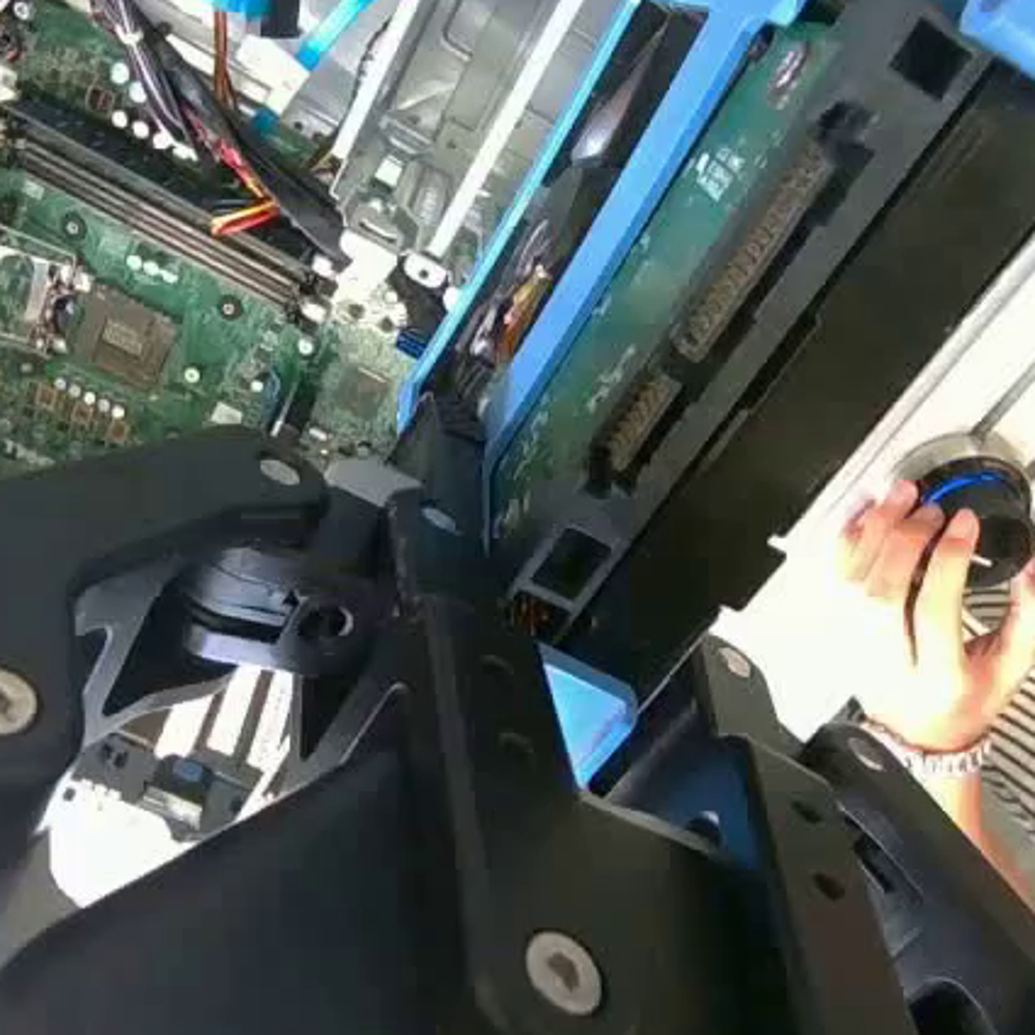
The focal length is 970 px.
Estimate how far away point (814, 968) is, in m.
0.073
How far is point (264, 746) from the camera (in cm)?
48.2
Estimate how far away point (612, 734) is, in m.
0.127
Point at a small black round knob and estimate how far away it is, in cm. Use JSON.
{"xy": [987, 485], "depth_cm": 46.5}
